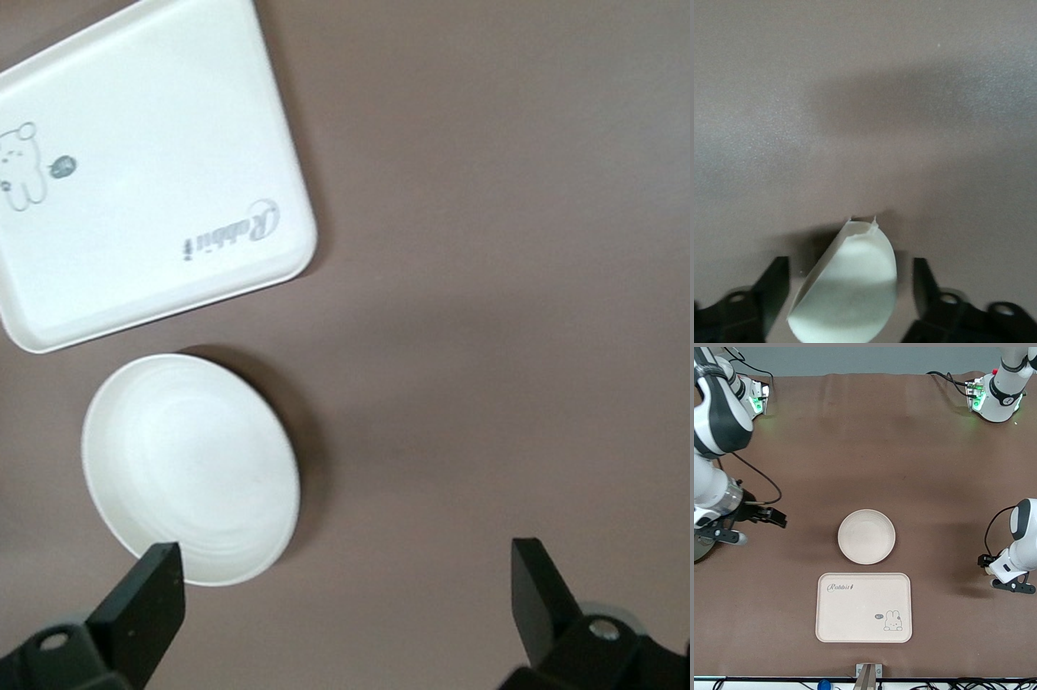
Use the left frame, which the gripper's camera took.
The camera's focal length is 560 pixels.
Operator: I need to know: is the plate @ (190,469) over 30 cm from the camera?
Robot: yes
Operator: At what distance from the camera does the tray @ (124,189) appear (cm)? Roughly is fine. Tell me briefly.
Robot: Looking through the camera, the tray @ (124,189) is about 45 cm away.
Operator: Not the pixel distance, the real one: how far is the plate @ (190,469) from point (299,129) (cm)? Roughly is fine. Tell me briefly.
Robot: Going straight from the plate @ (190,469) to point (299,129) covers 29 cm.
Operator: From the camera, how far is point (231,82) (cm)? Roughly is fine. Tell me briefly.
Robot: The camera is separated from point (231,82) by 40 cm.
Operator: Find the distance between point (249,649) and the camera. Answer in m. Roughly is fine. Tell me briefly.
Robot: Point (249,649) is at a depth of 0.50 m.
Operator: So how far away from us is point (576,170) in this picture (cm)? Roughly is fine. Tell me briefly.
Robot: From the lens, point (576,170) is about 34 cm away.
